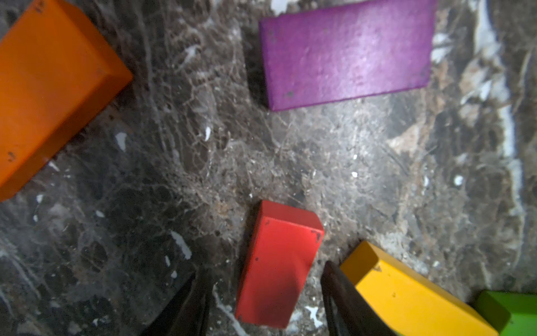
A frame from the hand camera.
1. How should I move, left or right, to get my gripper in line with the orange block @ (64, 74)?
I'd say left.
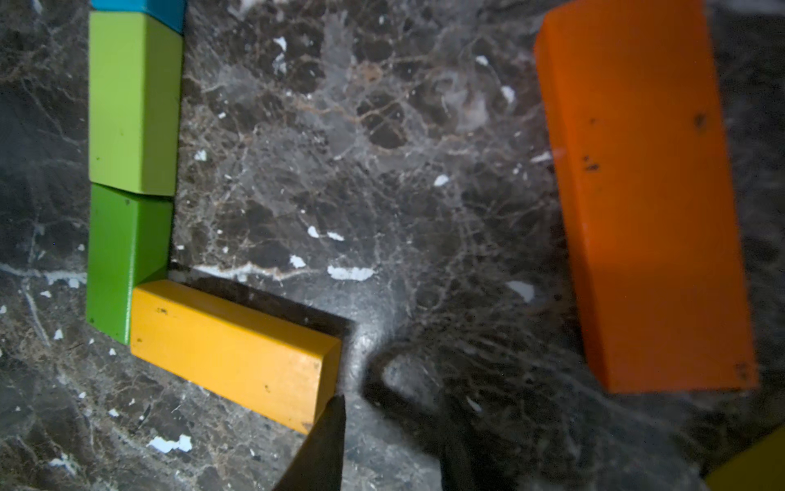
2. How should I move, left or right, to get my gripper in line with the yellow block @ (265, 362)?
I'd say left.
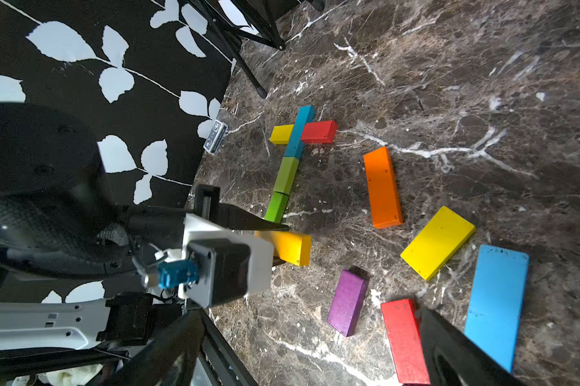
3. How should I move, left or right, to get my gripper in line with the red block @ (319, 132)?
I'd say right.
